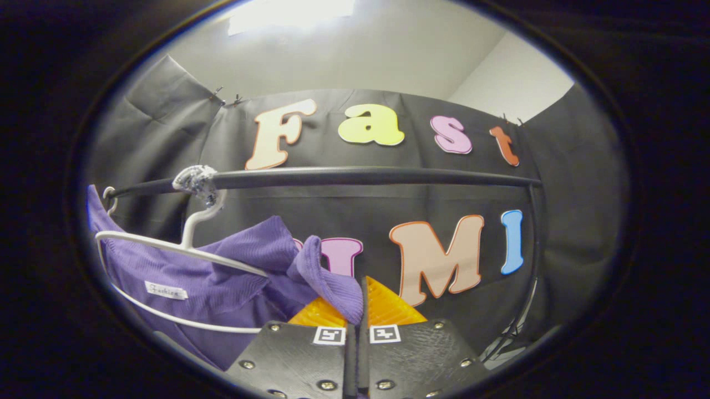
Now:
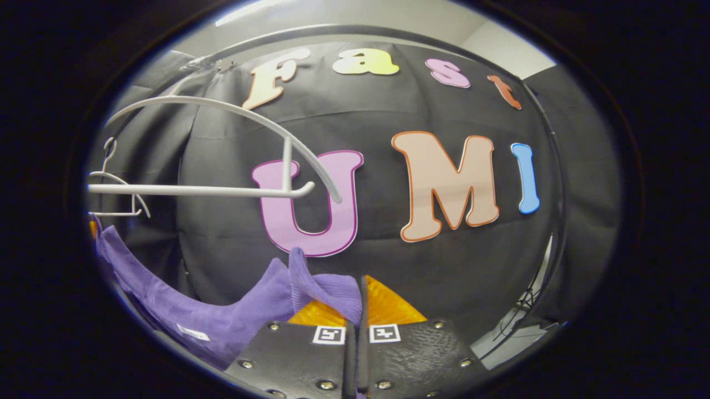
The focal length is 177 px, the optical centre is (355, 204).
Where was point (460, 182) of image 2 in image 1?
[447, 262]
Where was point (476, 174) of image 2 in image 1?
[463, 253]
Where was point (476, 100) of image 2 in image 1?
[475, 167]
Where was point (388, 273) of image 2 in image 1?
hidden
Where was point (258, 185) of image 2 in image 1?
hidden
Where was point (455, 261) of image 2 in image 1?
hidden
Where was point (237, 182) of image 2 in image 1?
hidden
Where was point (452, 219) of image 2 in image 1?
[436, 291]
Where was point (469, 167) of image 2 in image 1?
[457, 248]
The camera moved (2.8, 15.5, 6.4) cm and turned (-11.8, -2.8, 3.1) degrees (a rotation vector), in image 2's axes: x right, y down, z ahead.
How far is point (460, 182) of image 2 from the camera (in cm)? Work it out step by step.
In image 1: (447, 262)
Lens distortion: too large to triangulate
Depth by eye: about 41.4 cm
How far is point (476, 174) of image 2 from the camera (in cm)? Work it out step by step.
In image 1: (463, 253)
Lens distortion: too large to triangulate
Depth by eye: about 41.5 cm
